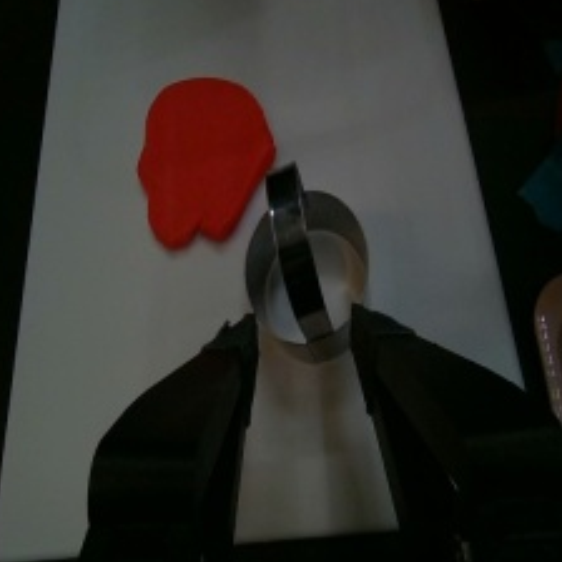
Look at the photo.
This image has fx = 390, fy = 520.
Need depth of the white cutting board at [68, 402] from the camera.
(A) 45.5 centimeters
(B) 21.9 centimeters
B
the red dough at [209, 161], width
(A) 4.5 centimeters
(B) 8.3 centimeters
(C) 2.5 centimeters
B
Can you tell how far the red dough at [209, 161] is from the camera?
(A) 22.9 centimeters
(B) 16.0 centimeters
A
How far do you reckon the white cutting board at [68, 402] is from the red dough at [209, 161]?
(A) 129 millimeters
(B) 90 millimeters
A
